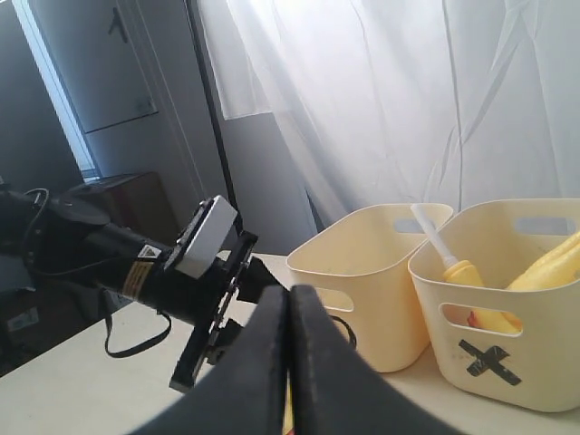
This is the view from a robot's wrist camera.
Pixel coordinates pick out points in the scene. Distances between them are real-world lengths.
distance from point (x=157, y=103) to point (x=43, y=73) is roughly 0.96 metres
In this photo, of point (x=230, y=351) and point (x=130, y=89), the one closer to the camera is point (x=230, y=351).
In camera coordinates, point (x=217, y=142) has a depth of 1.30 metres.
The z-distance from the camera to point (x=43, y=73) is 2.42 metres.
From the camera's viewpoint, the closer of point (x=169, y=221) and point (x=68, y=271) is point (x=68, y=271).
